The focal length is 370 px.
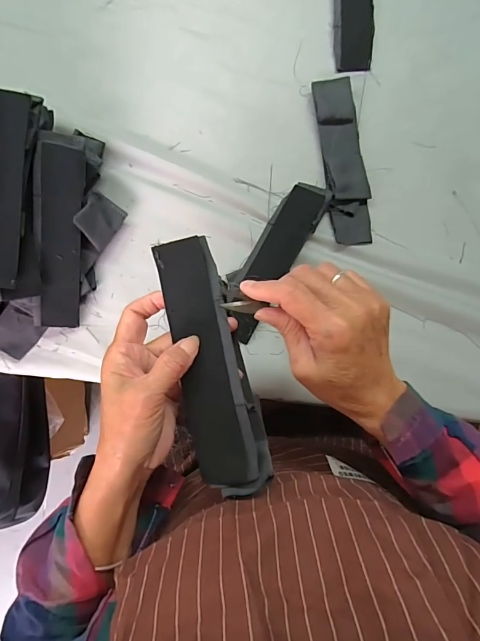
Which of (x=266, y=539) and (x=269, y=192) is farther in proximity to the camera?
(x=269, y=192)

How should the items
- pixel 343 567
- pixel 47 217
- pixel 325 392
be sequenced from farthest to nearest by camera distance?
1. pixel 47 217
2. pixel 325 392
3. pixel 343 567

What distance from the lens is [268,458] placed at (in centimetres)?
27.8

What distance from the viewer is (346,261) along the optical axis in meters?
0.417

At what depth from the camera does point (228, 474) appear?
26.9 cm

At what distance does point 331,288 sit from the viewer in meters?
0.251

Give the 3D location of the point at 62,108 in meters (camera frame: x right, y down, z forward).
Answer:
(-0.210, -0.251, 0.433)

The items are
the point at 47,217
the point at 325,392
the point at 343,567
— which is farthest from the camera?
the point at 47,217

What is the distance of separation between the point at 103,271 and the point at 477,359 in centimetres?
43.4

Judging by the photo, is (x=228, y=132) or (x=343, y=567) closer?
(x=343, y=567)

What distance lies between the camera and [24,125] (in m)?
0.352

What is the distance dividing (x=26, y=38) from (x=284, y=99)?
1.082 ft

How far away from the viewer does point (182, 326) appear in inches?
11.05

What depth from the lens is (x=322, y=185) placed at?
1.398 ft

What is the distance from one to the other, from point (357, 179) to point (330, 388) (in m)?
0.276

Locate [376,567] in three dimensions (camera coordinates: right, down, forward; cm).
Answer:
(6.9, 12.5, 18.5)

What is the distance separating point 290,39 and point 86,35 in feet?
0.840

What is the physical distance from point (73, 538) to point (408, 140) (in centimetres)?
51.9

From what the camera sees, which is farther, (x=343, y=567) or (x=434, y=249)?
(x=434, y=249)

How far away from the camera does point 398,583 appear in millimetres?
175

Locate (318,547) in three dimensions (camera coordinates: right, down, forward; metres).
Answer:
(0.045, 0.131, 0.212)

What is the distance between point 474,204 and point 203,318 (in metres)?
0.362

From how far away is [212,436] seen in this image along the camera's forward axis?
0.275 metres
